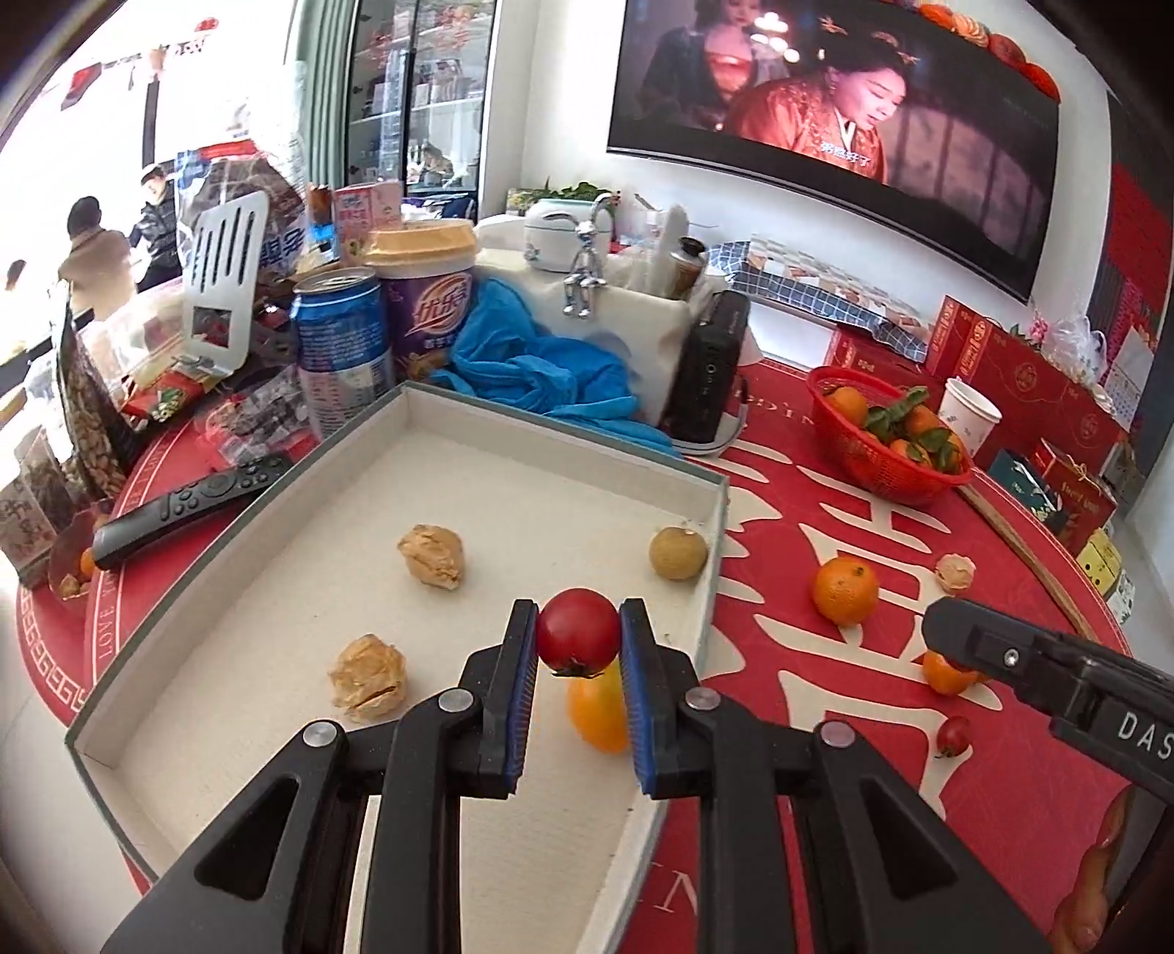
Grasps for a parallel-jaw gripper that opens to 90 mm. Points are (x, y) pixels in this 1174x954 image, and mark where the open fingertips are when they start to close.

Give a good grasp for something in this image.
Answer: [[806, 572], [868, 633]]

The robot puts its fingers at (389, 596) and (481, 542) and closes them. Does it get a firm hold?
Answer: Yes

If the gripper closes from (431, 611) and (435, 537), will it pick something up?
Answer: Yes

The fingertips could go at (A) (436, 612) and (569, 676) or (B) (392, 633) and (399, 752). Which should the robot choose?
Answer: B

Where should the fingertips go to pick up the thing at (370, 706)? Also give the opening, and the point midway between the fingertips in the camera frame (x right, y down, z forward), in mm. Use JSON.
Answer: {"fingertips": [[321, 653], [442, 735]], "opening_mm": 61, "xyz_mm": [-76, 73, 148]}

